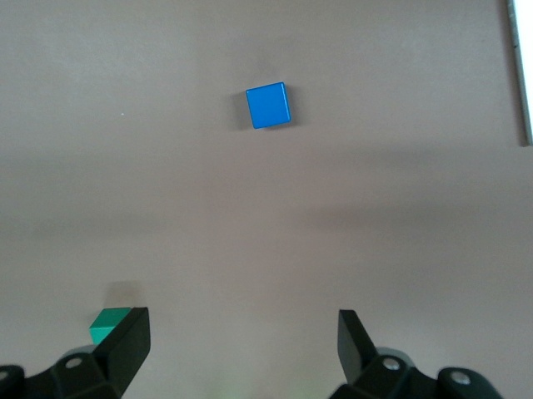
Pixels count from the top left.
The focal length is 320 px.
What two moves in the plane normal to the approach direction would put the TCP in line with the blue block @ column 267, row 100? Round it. Right: 0.01 meters, up: 0.16 meters.
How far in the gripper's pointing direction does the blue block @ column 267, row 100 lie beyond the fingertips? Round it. Around 0.26 meters.
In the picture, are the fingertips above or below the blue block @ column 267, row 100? Below.
